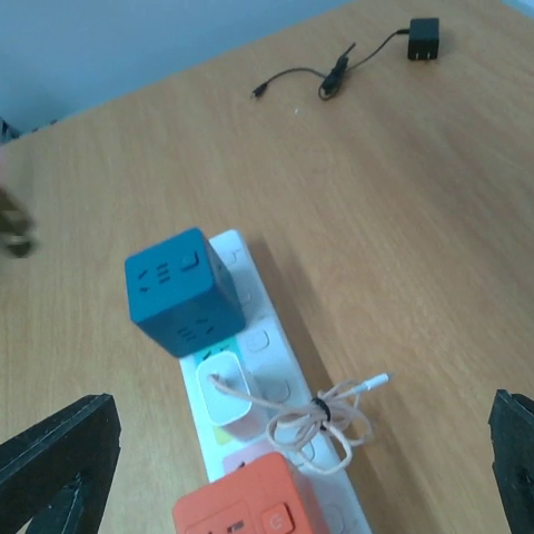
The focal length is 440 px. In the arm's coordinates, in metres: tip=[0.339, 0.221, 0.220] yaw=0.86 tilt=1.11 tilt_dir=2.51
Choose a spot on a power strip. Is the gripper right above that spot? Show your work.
Power strip: at (263, 334)
Where the gripper would land: (358, 523)
Offset right in the image ~ -0.060 m
Offset up in the image ~ 0.121 m
Image right, in the arm's axes = (cos(yaw), sin(yaw)) = (cos(0.86), sin(0.86)) = (0.652, 0.758)
Image up, in the arm's axes = (-sin(yaw), cos(yaw)) = (-0.758, 0.652)
Move = offset right * image right + offset up * image up = -0.060 * (0.652, 0.758) + 0.121 * (-0.758, 0.652) = (-0.131, 0.033) m
New position = tip + move = (0.339, 0.221) + (-0.131, 0.033) = (0.208, 0.254) m
Distance to move = sqrt((-0.131)**2 + 0.033**2) = 0.135 m
Lined up (within 0.02 m)? 0.135 >= 0.02, so no
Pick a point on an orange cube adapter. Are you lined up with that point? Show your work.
Orange cube adapter: at (248, 506)
Where the gripper would land: (358, 523)
Offset right in the image ~ -0.047 m
Offset up in the image ~ 0.001 m
Image right, in the arm's axes = (cos(yaw), sin(yaw)) = (cos(0.86), sin(0.86)) = (0.652, 0.758)
Image up, in the arm's axes = (-sin(yaw), cos(yaw)) = (-0.758, 0.652)
Move = offset right * image right + offset up * image up = -0.047 * (0.652, 0.758) + 0.001 * (-0.758, 0.652) = (-0.031, -0.035) m
New position = tip + move = (0.339, 0.221) + (-0.031, -0.035) = (0.308, 0.186) m
Distance to move = sqrt((-0.031)**2 + (-0.035)**2) = 0.047 m
Lined up (within 0.02 m)? 0.047 >= 0.02, so no
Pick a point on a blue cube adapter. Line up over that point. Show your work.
Blue cube adapter: at (184, 292)
Where the gripper would land: (358, 523)
Offset right in the image ~ -0.098 m
Offset up in the image ~ 0.123 m
Image right, in the arm's axes = (cos(yaw), sin(yaw)) = (cos(0.86), sin(0.86)) = (0.652, 0.758)
Image up, in the arm's axes = (-sin(yaw), cos(yaw)) = (-0.758, 0.652)
Move = offset right * image right + offset up * image up = -0.098 * (0.652, 0.758) + 0.123 * (-0.758, 0.652) = (-0.157, 0.006) m
New position = tip + move = (0.339, 0.221) + (-0.157, 0.006) = (0.182, 0.227) m
Distance to move = sqrt((-0.157)**2 + 0.006**2) = 0.157 m
Lined up before the move (within 0.02 m)? 0.157 >= 0.02, so no
